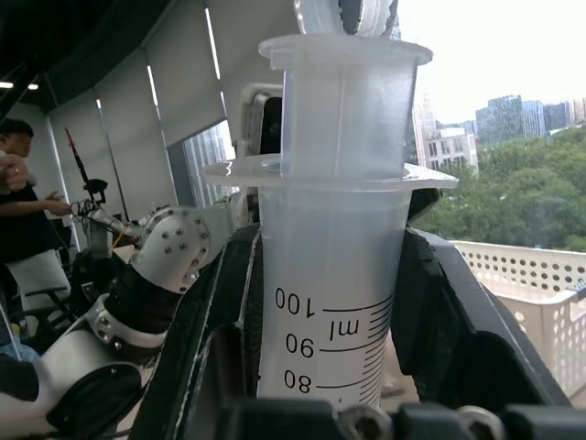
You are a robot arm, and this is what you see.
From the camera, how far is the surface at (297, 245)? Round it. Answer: Approximately 0.08 metres.
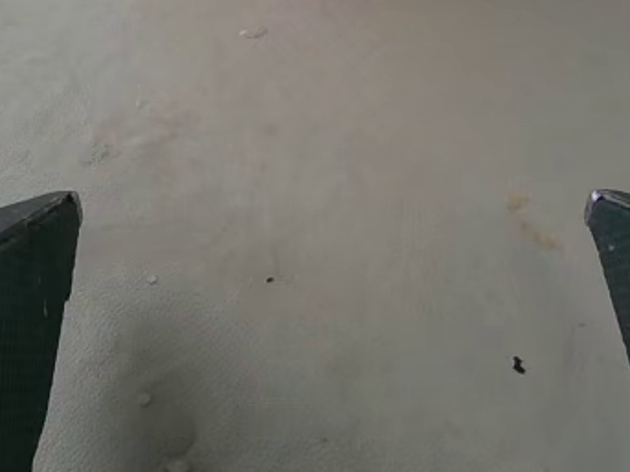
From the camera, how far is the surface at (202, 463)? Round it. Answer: Approximately 0.10 metres.
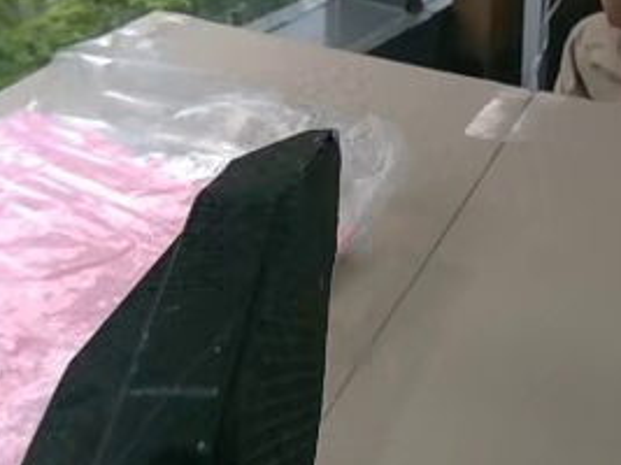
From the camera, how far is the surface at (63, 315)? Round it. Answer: Approximately 0.47 metres.
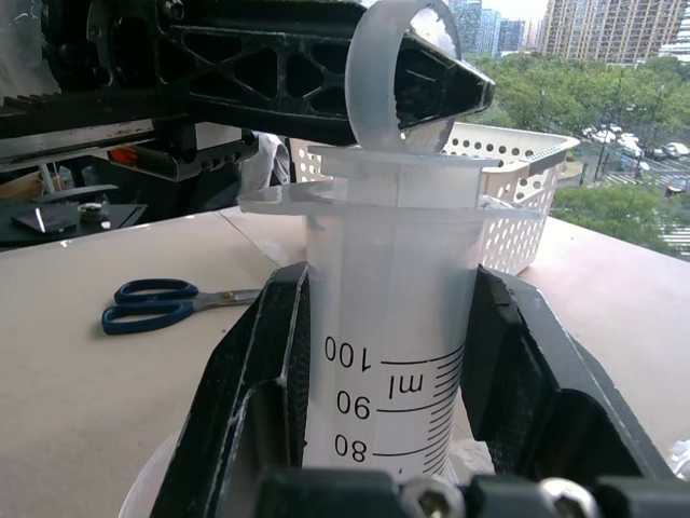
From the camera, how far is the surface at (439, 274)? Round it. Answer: Approximately 0.08 metres.
